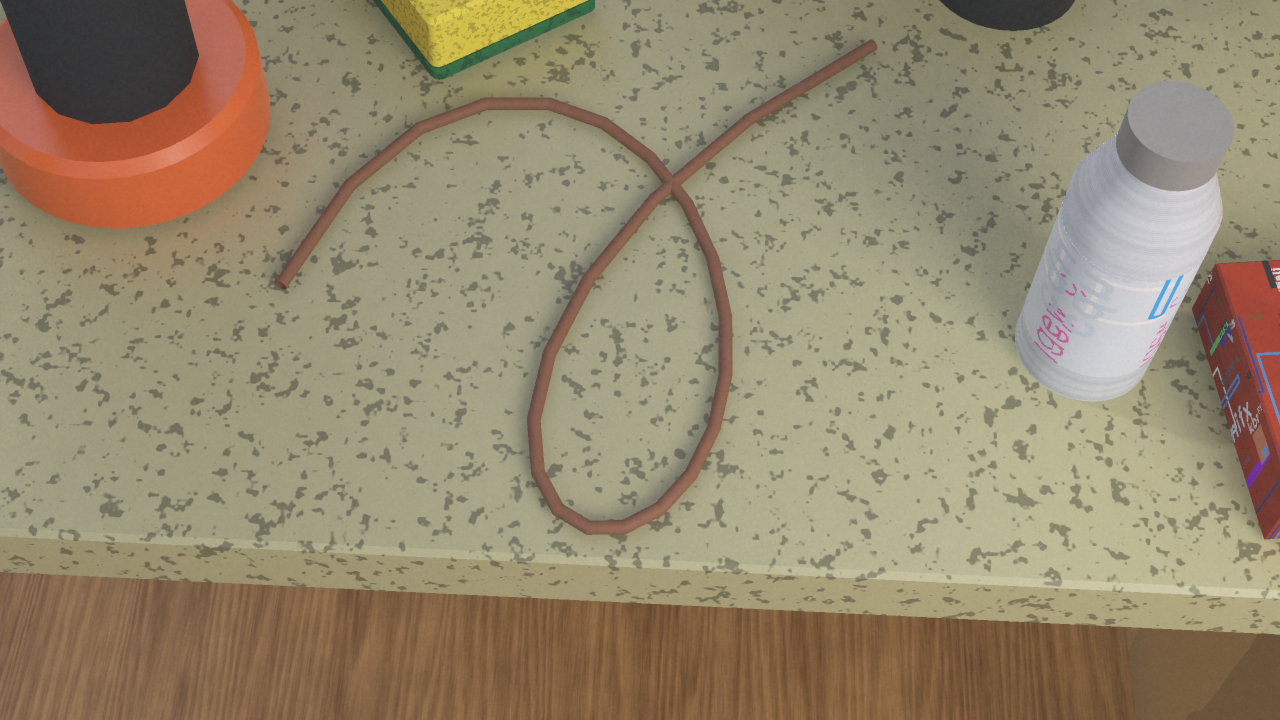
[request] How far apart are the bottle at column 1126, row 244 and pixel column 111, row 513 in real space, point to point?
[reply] 32.0cm
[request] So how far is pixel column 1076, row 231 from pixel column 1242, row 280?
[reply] 8.4cm
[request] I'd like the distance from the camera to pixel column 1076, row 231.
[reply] 52.6cm
